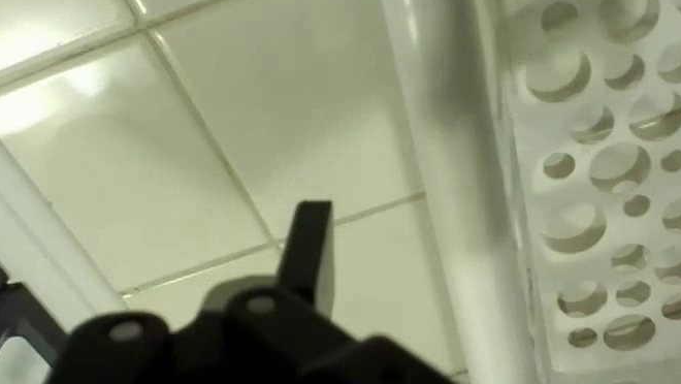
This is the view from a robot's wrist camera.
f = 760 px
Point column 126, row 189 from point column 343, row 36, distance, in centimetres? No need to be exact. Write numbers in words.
Twelve centimetres.
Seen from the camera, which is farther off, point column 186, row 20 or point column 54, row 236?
Point column 54, row 236.
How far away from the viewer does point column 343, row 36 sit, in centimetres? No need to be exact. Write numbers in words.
Twenty-nine centimetres.
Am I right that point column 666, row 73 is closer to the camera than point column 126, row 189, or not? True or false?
True.
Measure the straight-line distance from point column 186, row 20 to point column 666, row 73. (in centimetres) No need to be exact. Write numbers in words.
Eighteen centimetres.
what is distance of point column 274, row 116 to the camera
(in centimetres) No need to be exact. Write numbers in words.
Thirty-one centimetres.
